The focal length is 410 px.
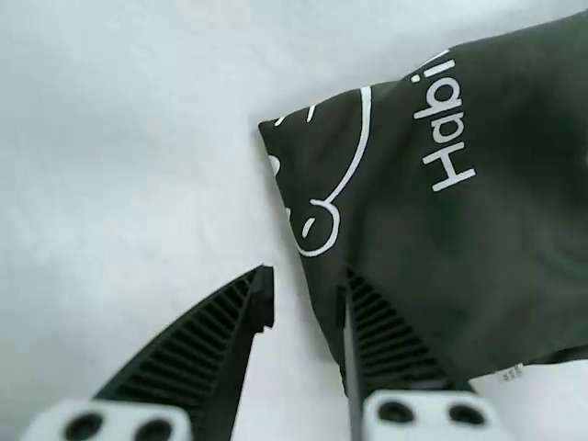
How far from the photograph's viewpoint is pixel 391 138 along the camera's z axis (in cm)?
17.6

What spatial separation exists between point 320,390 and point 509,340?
102 millimetres

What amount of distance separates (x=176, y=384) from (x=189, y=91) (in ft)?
0.462

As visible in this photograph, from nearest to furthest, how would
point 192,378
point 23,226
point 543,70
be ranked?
point 192,378 → point 543,70 → point 23,226

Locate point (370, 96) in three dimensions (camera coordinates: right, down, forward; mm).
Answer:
(32, -52, 173)

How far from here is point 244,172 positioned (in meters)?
0.198

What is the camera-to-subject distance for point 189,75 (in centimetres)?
18.6

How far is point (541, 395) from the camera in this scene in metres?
0.231

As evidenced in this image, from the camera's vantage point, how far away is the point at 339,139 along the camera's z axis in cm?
17.8

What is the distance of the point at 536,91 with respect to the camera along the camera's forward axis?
168 mm

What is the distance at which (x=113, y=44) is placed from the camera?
18.3cm

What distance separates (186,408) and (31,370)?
0.197 metres

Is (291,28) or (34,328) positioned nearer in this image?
(291,28)

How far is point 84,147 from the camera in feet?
0.638

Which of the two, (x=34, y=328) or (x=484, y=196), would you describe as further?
(x=34, y=328)

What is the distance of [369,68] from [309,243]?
8.3 cm

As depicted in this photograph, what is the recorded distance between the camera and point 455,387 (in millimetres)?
82

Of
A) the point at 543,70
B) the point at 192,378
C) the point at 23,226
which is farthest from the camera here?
the point at 23,226

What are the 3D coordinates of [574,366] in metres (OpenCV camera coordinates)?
(0.153, 0.079, 0.226)

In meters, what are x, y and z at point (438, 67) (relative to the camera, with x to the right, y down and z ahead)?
(0.059, -0.063, 0.170)

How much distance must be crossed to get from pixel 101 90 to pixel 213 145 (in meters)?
0.055

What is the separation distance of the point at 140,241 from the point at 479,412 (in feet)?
0.567

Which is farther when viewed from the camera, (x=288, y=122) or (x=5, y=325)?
(x=5, y=325)
